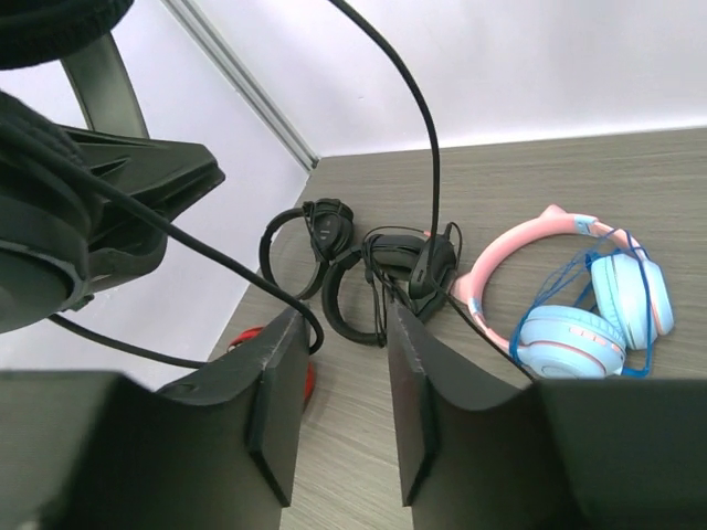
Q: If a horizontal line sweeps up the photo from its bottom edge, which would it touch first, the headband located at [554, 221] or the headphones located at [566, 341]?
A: the headphones
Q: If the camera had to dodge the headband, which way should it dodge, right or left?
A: left
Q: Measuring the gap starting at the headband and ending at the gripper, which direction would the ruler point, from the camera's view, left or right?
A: left
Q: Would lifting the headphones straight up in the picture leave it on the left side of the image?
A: no
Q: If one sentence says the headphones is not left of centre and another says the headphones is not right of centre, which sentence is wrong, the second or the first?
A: the second
